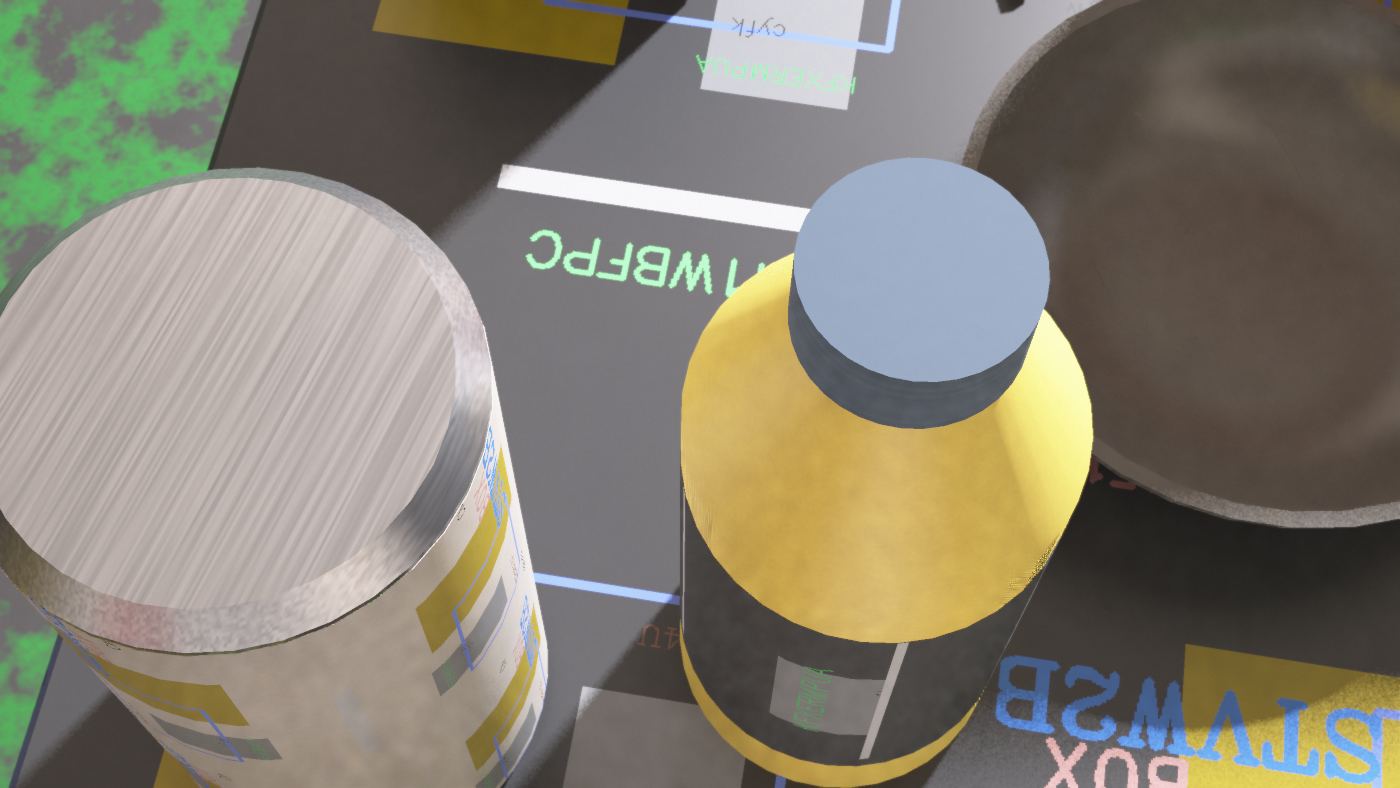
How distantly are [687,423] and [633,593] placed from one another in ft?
0.319

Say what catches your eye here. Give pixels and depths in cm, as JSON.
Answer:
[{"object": "bowl", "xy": [1222, 244], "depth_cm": 38.0}]

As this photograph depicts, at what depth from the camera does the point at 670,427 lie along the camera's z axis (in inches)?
14.40

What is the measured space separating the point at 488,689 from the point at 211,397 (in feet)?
0.248

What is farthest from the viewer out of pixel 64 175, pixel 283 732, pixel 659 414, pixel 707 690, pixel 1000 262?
pixel 64 175

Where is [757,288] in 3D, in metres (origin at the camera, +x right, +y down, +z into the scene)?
(0.008, -0.014, 0.261)

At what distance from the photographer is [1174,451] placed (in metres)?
0.356

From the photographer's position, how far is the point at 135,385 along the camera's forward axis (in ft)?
0.766

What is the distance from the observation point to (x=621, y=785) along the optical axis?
336mm

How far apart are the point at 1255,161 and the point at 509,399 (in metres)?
0.157

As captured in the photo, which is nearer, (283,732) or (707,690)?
(283,732)

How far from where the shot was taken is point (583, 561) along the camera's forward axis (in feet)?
1.162

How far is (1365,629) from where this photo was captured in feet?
1.148

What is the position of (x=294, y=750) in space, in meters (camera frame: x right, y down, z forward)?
(-0.055, 0.049, 0.263)

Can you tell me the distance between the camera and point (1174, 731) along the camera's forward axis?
342mm

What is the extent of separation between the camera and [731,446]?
0.251m

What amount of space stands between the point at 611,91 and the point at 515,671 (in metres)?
0.145

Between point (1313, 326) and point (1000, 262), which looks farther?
point (1313, 326)
